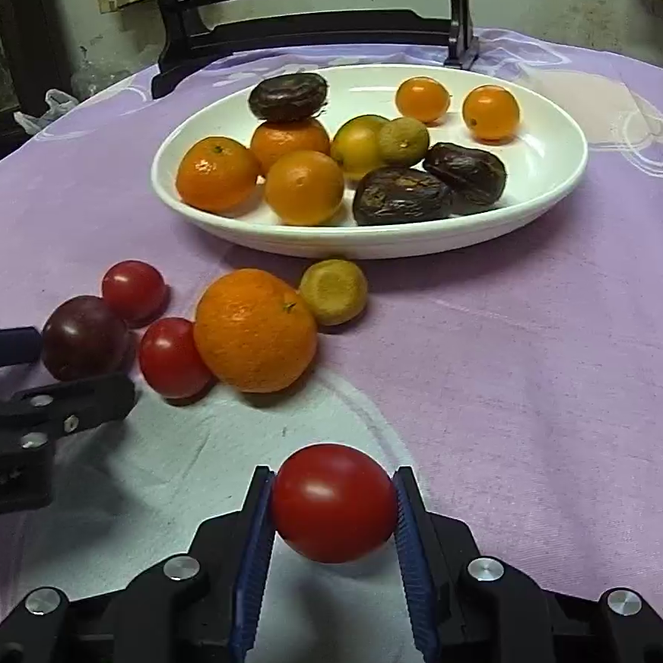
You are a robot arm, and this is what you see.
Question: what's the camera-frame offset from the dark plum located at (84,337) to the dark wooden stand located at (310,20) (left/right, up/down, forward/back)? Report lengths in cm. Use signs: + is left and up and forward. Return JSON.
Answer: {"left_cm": -7.3, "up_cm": 37.0, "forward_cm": 25.1}

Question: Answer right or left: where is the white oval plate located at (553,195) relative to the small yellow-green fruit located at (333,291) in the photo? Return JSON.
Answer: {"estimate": "right"}

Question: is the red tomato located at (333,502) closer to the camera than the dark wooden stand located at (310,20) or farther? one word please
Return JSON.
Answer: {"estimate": "closer"}

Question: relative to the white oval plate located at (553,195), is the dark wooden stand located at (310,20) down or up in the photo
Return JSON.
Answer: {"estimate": "up"}

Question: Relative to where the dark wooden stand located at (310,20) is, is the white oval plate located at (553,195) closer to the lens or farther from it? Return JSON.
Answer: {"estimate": "closer"}

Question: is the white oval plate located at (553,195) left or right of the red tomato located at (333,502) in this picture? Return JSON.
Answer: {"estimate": "right"}

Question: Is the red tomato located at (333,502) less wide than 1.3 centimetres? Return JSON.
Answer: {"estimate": false}

